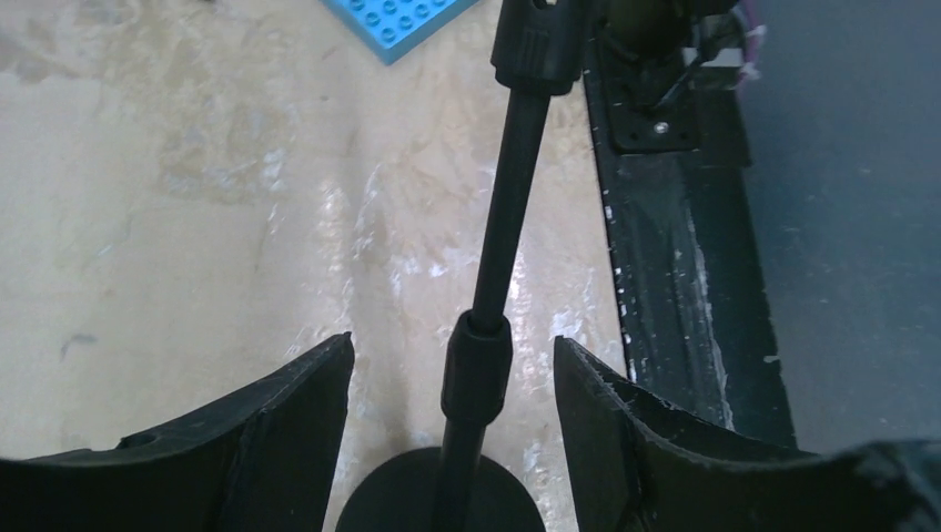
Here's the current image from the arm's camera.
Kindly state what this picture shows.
The picture shows a gripper's dark fingers on either side of a black rod, above a stained beige surface with a partly visible blue object and a black-edged fixture.

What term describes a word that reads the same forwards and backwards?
A palindrome

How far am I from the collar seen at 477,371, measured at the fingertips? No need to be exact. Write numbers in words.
Twenty-three millimetres.

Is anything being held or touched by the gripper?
The gripper does not appear to be holding anything, although a black rod stands between its open fingers.

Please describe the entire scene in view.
Two dark gripper fingers extend from the lower edge over a worn, glossy, beige surface, with a black rod with thicker sleeves rising between them. Part of a blue object with rows of round features is visible at the top. On the right, a black strip carries a dark bolted fixture, with a plain grey-blue area beyond it.

